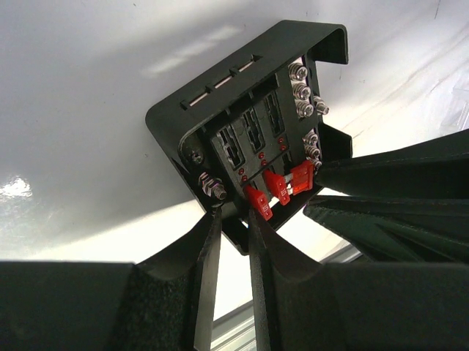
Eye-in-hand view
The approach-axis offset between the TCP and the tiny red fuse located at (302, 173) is 1.9 centimetres.
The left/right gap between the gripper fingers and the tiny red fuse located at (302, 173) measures 4.3 centimetres right.
